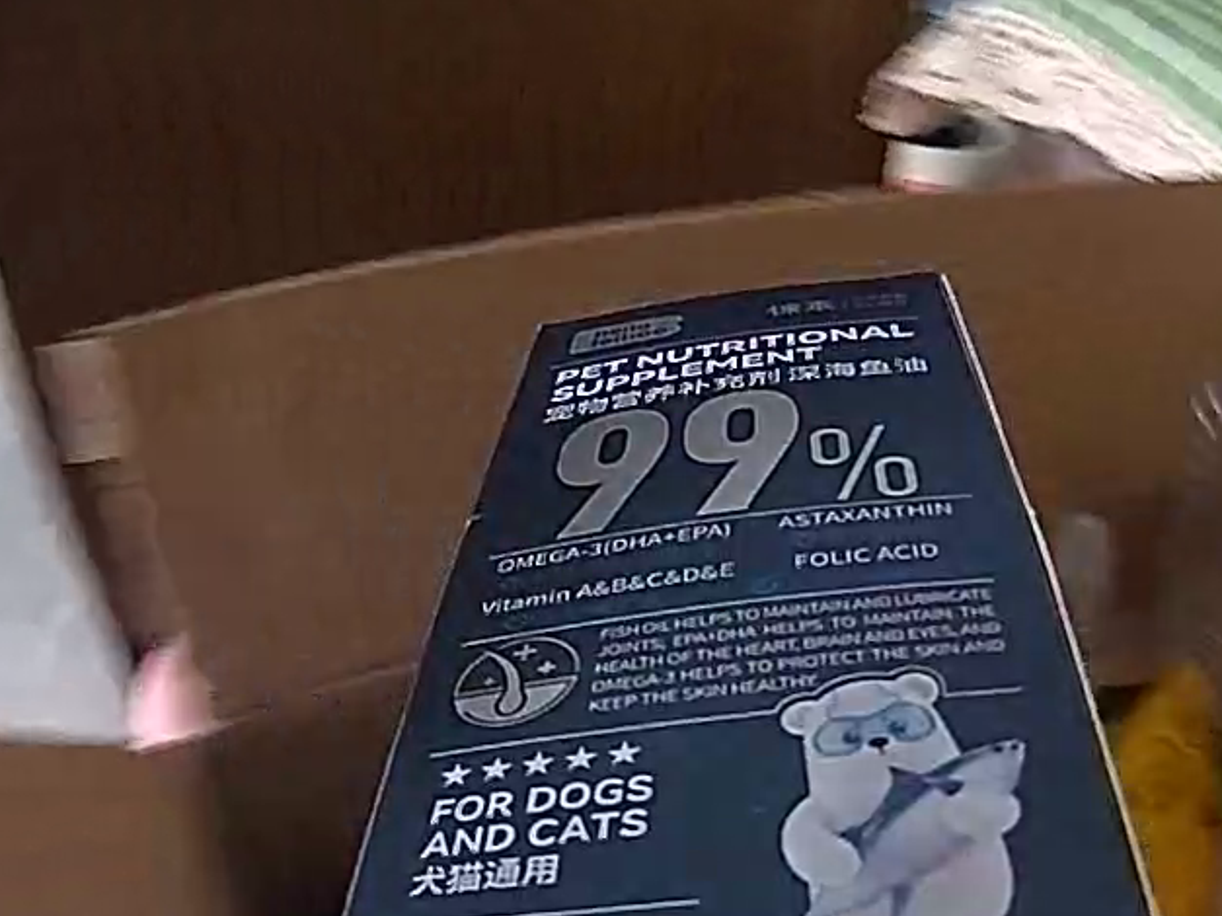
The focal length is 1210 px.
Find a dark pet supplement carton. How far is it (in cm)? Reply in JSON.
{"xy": [743, 687], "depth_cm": 10.7}
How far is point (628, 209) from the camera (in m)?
0.45
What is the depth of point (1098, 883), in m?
0.09
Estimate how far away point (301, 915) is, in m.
0.26
